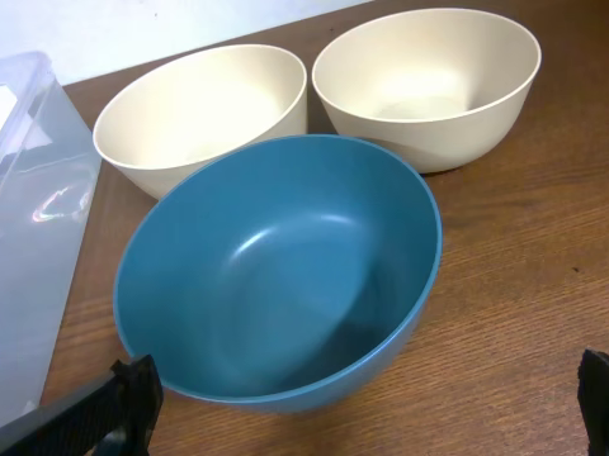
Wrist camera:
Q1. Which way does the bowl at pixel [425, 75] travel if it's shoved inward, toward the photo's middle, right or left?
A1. left

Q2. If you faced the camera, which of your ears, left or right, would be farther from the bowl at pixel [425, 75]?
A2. right

